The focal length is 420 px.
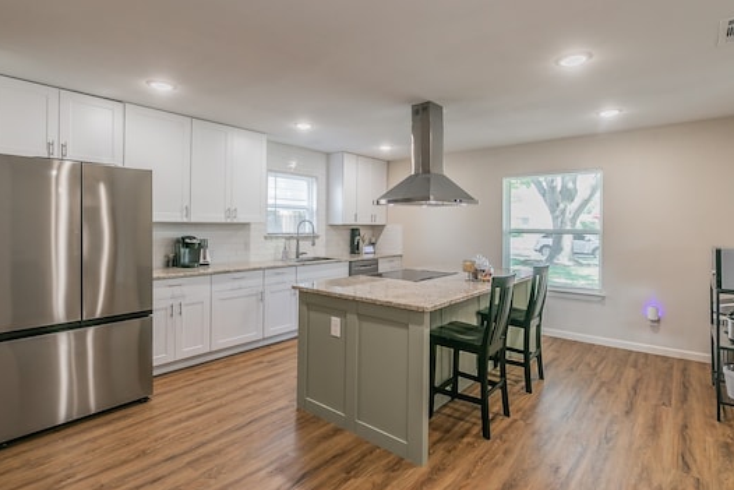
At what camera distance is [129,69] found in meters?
2.84

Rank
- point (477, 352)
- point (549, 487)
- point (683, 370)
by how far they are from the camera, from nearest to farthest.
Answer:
point (549, 487) → point (477, 352) → point (683, 370)

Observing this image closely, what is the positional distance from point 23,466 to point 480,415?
2.82m

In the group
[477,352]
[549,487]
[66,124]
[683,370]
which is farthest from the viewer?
[683,370]

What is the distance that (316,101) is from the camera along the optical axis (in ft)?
11.6

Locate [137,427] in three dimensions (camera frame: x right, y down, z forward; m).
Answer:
(-1.53, 1.21, 2.86)

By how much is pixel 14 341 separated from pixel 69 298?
1.19ft

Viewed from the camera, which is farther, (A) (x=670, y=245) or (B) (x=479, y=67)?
(A) (x=670, y=245)

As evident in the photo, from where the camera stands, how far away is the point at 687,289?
4.25m

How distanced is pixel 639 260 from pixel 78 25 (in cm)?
521

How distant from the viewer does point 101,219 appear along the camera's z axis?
2948mm

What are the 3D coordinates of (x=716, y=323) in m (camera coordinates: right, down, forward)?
(2.54, 0.56, 3.04)

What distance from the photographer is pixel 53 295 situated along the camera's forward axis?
9.01 ft

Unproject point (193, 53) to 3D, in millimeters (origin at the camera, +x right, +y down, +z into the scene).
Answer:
(-1087, -1198, 2587)

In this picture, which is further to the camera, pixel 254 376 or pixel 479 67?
pixel 254 376

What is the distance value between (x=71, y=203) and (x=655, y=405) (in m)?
4.44

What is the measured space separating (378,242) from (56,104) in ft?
14.9

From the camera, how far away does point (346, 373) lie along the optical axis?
9.23ft

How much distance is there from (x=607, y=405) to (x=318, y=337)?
225cm

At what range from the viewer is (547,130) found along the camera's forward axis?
14.9ft

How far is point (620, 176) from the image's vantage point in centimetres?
458

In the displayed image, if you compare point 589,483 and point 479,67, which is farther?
point 479,67

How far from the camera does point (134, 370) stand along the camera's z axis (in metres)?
3.18
